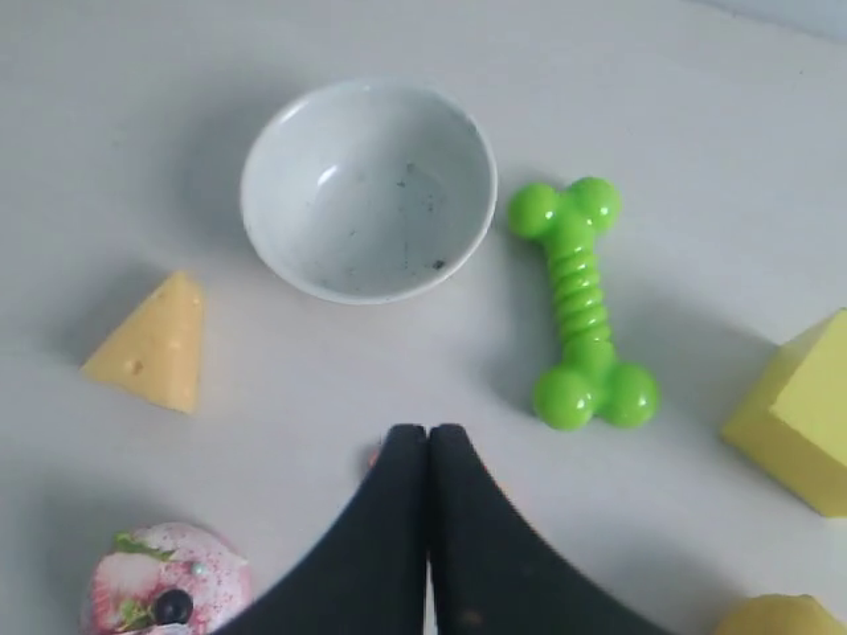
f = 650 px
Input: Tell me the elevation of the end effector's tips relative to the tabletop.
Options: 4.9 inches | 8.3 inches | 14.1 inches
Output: 8.3 inches
